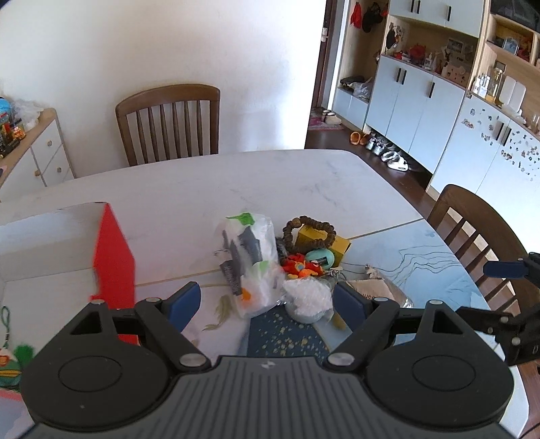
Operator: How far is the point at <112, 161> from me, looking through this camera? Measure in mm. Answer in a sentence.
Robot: Along the camera's viewing axis, the point at <112, 161> is 1049 mm out.
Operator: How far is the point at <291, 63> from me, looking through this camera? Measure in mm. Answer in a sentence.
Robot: Along the camera's viewing axis, the point at <291, 63> is 1048 mm out.
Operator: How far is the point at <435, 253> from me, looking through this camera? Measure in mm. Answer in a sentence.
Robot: Along the camera's viewing axis, the point at <435, 253> is 378 mm out.
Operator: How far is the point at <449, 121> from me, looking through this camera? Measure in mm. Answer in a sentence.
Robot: Along the camera's viewing axis, the point at <449, 121> is 1461 mm out.
